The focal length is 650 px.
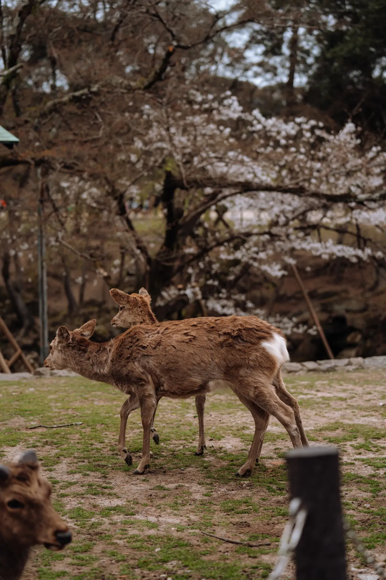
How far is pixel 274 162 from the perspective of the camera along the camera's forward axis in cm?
1543

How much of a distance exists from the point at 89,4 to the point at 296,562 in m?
13.3

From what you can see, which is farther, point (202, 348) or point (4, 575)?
point (202, 348)

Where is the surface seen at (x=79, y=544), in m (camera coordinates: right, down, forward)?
(-0.71, 1.59, 4.04)

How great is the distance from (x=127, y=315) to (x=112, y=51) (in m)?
9.73

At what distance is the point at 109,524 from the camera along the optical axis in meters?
4.40

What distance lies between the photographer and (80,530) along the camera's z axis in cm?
427

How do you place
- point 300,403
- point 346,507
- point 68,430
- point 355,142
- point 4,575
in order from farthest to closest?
point 355,142 → point 300,403 → point 68,430 → point 346,507 → point 4,575

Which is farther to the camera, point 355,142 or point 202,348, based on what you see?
point 355,142

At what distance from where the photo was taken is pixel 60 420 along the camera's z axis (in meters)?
7.66

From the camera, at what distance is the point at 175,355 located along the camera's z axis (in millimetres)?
5762

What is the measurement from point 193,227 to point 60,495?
11.3 m

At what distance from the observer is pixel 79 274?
22172 mm

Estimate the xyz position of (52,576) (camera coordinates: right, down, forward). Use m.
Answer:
(-0.79, 1.59, 3.60)

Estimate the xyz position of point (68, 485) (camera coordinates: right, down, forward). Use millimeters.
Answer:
(-1003, 1579, 5223)

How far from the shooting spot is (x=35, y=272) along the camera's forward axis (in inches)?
835

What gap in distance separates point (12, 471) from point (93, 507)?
1.62 m

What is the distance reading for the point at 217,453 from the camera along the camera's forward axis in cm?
631

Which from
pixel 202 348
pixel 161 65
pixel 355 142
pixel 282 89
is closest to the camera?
pixel 202 348

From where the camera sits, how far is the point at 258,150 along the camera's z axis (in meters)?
14.3

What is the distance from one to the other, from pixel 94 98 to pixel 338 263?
38.8 feet

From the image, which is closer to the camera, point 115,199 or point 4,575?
point 4,575

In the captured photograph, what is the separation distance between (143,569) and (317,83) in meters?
19.3
